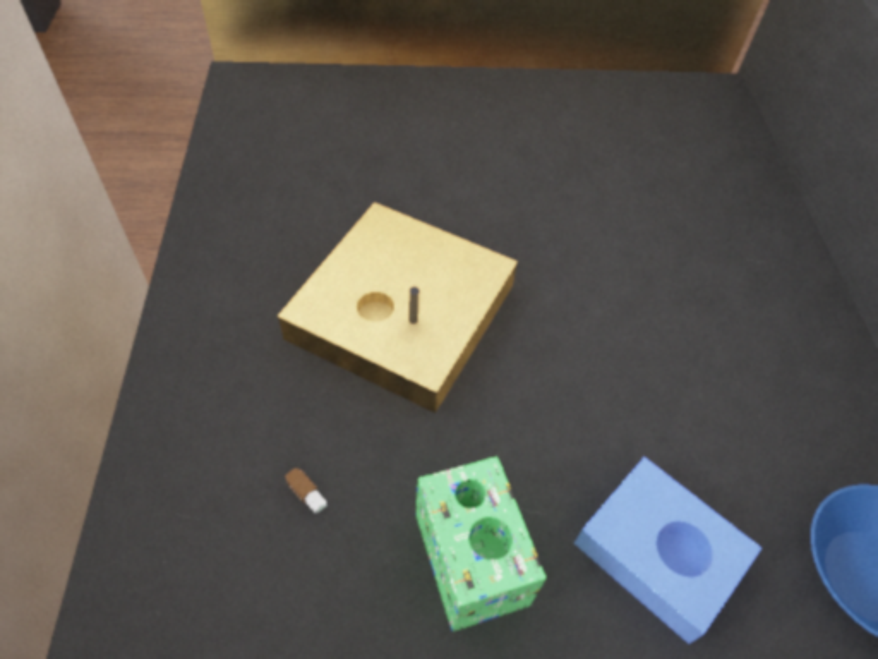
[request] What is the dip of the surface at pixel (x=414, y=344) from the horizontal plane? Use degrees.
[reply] 0
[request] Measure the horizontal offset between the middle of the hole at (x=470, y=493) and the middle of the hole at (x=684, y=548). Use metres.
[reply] 0.181
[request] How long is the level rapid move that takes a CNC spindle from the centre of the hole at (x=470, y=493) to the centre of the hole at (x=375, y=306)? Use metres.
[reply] 0.228
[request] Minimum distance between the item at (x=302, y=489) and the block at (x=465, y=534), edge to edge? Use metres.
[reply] 0.079
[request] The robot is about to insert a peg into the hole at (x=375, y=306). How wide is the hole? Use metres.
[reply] 0.038
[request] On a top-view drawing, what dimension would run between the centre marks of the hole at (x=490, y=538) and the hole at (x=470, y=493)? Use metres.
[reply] 0.038
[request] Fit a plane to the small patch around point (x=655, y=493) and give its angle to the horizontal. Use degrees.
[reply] 0
